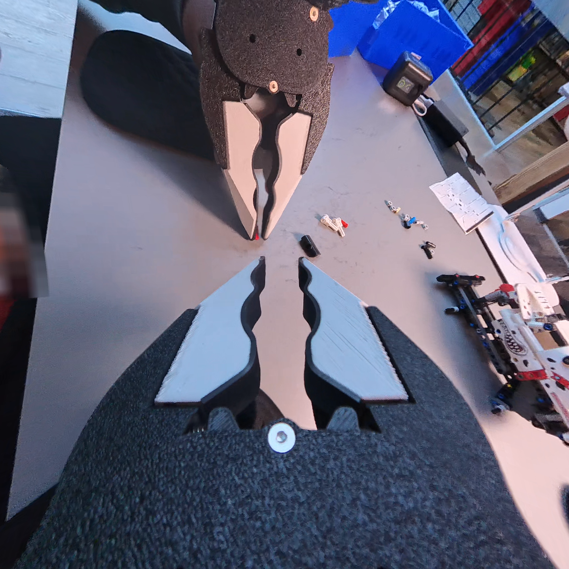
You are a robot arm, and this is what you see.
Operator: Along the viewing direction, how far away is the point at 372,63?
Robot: around 53.0 cm
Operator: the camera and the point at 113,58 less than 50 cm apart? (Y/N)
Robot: Y
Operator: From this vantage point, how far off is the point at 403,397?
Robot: around 6.4 cm
